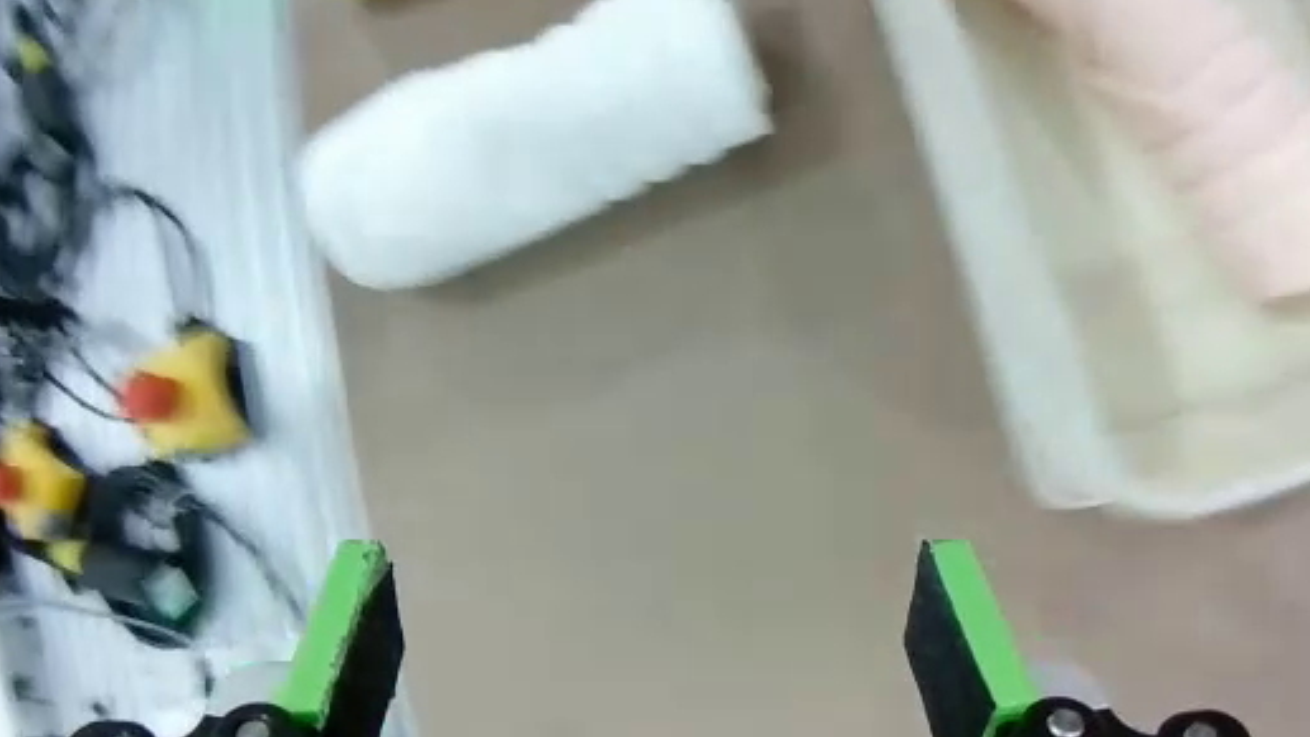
How broad is the white towel at (472, 158)? 3.2 in
Give the 3D distance separating the white towel at (472, 158) and the pale pink towel at (1265, 163). 12.5 in
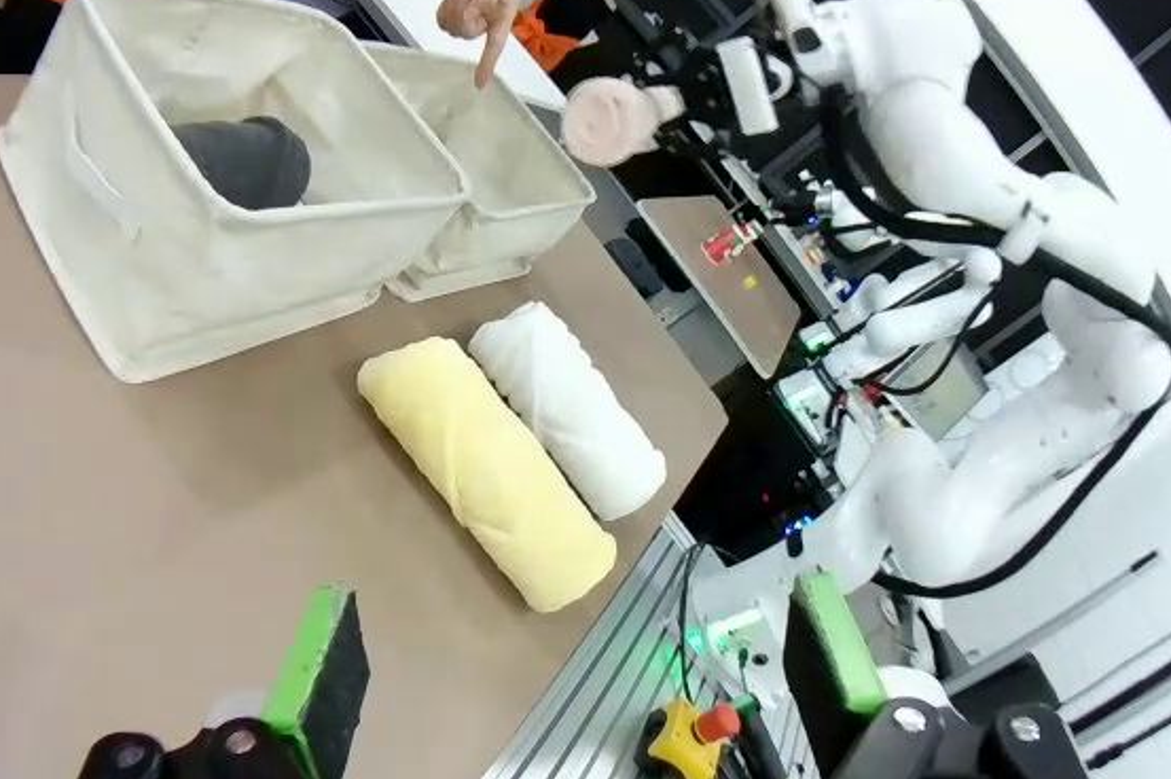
How broad is the yellow towel? 3.1 in
